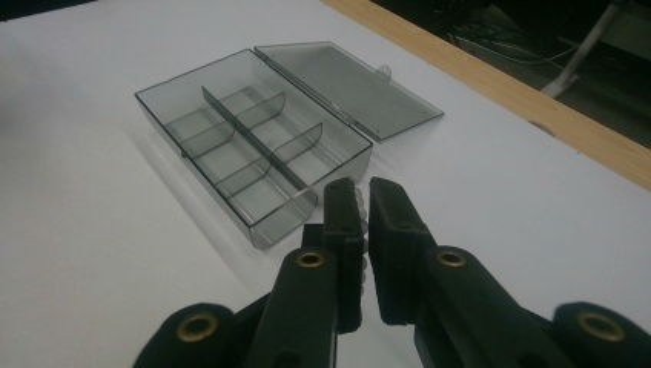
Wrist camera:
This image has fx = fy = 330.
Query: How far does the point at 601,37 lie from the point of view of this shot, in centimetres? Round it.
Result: 128 centimetres.
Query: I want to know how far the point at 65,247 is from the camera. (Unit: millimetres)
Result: 253 millimetres.
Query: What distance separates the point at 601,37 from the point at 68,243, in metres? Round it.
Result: 1.75 metres.
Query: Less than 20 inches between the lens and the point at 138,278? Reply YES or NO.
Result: YES.
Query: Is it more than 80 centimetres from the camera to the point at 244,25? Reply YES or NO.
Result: NO.
